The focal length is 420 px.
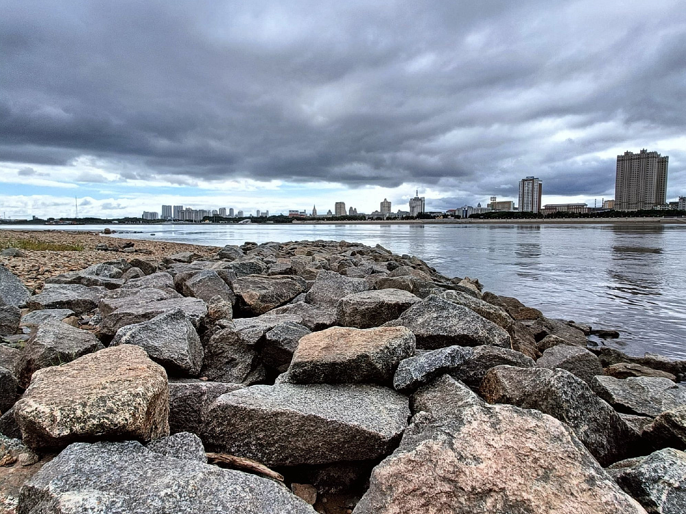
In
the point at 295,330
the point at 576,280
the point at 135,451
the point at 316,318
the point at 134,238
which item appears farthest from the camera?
the point at 134,238

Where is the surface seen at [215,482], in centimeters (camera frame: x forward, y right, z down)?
(176, -55, 97)

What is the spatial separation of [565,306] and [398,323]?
8646mm

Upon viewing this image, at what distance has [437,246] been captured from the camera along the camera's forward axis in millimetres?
32828

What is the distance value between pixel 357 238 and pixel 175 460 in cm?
4092

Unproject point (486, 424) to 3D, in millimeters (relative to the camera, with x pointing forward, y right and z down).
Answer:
(2098, 702, 826)

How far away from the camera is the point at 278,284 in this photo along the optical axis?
622 cm

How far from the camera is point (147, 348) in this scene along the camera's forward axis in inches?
119

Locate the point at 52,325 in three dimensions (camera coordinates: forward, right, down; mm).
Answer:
(3386, -2451, 584)

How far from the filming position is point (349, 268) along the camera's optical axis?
34.4 feet

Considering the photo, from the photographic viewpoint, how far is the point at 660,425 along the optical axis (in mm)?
2575

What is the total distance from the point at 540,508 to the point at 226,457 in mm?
1552

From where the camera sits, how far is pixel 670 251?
25393 millimetres

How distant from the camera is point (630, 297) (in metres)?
11.9

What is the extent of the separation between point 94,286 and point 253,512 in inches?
254

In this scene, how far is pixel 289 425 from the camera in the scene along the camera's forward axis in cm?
239

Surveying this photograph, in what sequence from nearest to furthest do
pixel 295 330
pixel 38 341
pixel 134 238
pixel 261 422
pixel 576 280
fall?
pixel 261 422 → pixel 38 341 → pixel 295 330 → pixel 576 280 → pixel 134 238

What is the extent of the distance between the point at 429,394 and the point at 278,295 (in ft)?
11.9

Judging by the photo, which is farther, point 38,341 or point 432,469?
point 38,341

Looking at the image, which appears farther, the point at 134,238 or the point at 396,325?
the point at 134,238

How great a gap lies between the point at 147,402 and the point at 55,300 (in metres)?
4.57

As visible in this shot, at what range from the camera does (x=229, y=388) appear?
2.84 metres
